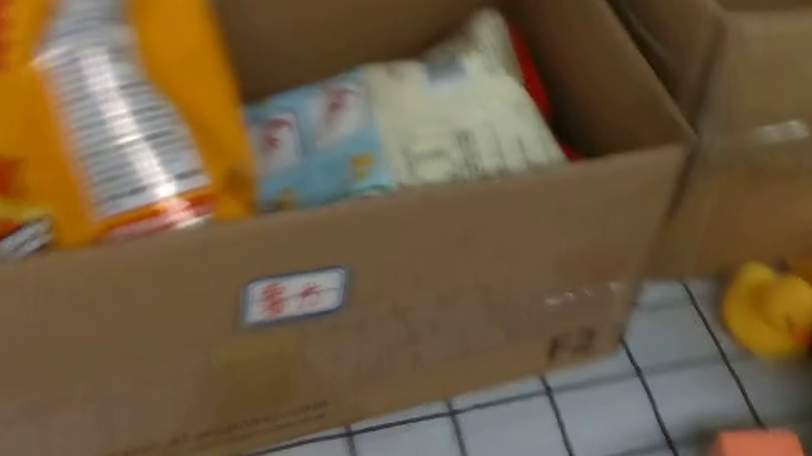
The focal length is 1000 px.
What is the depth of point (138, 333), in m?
0.353
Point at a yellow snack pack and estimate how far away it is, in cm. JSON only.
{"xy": [130, 143], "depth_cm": 37.3}
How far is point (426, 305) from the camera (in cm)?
40.6
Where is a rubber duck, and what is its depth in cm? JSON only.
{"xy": [767, 307], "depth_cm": 51.1}
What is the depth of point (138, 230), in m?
0.369
